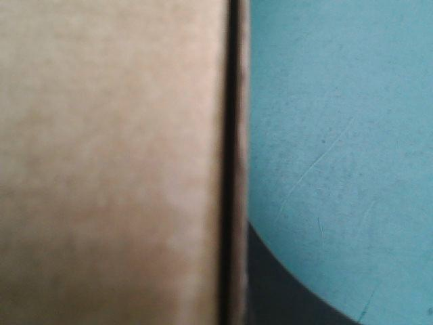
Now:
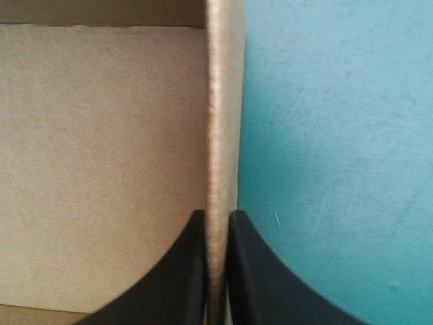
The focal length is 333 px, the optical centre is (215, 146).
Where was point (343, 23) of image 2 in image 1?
[384, 55]
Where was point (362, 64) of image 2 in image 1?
[400, 87]
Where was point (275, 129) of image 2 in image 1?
[322, 130]
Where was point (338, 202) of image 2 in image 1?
[376, 202]
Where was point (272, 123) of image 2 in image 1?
[320, 125]
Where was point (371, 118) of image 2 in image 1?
[407, 131]
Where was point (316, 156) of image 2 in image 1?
[358, 158]
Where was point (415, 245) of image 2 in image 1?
out of view
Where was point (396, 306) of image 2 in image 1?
out of view
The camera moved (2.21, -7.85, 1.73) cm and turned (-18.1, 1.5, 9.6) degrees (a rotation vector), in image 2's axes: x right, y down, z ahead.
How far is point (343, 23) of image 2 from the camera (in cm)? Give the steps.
In image 1: (384, 55)
Lens distortion: small
With the camera's turn undone = (384, 55) rotated by (18.1, -1.5, -9.6) degrees = (371, -104)
Parallax in y = -104 - 23 = -127 px
Pixels from centre = -104 - 146 = -250 px
Depth = (focal length * move down - pixels from centre * move ahead) / parallax = (333 * (-7.85) - (-250) * 1.73) / (-127) = (-2614.05 - (-432.5)) / (-127) = -2181.55 / (-127) = 17.2 cm
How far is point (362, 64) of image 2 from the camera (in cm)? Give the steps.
In image 1: (400, 87)
Lens distortion: small
With the camera's turn undone = (400, 87) rotated by (18.1, -1.5, -9.6) degrees = (389, -65)
Parallax in y = -65 - 64 = -129 px
Pixels from centre = -65 - 146 = -211 px
Depth = (focal length * move down - pixels from centre * move ahead) / parallax = (333 * (-7.85) - (-211) * 1.73) / (-129) = (-2614.05 - (-365.03)) / (-129) = -2249.02 / (-129) = 17.4 cm
